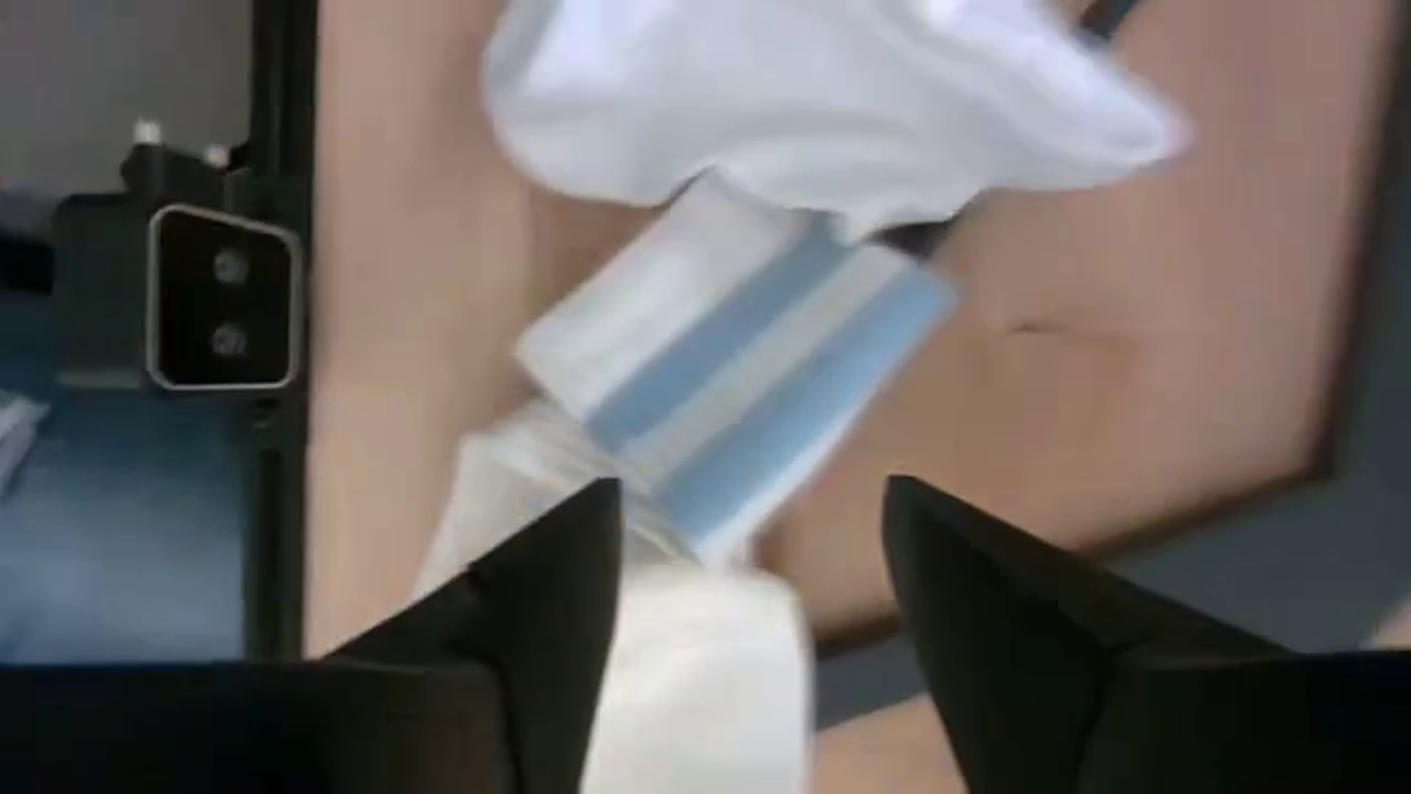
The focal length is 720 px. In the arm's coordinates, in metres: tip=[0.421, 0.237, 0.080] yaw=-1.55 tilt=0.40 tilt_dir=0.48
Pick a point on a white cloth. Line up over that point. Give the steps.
White cloth: at (869, 109)
Where the gripper would land: (789, 488)
Error right in the picture: about 0.017 m
Error up in the picture: about 0.086 m
Picture right, in the arm's axes = (cos(yaw), sin(yaw)) = (cos(-1.55), sin(-1.55)) = (0.021, -1.000)
Picture up, in the arm's axes = (-sin(yaw), cos(yaw)) = (1.000, 0.021)
Move = error right * picture right + error up * picture up = 0.017 * (0.021, -1.000) + 0.086 * (1.000, 0.021) = (0.086, -0.015) m
New position = tip + move = (0.421, 0.237) + (0.086, -0.015) = (0.507, 0.222) m
Distance to move = sqrt(0.086^2 + (-0.015)^2) = 0.087 m
Lined up before the move (within 0.02 m)? 0.087 >= 0.02, so no
